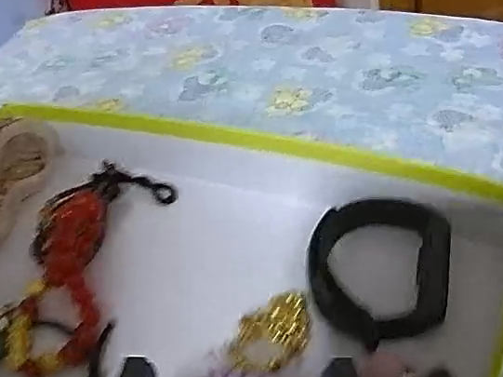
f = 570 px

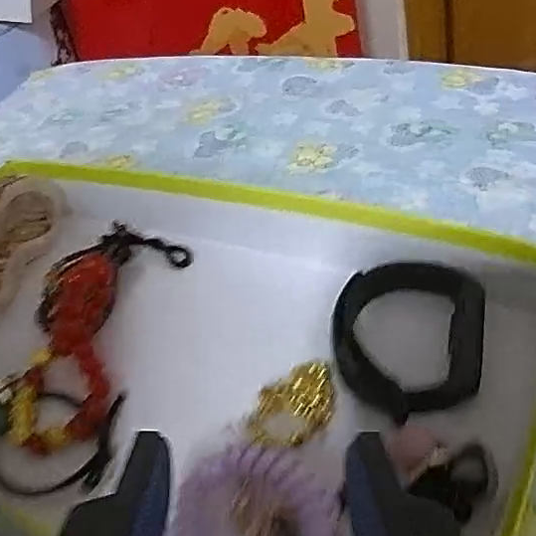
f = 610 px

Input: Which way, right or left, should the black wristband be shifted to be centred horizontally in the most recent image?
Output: Left
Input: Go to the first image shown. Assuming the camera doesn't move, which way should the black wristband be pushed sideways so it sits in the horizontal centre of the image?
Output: Left
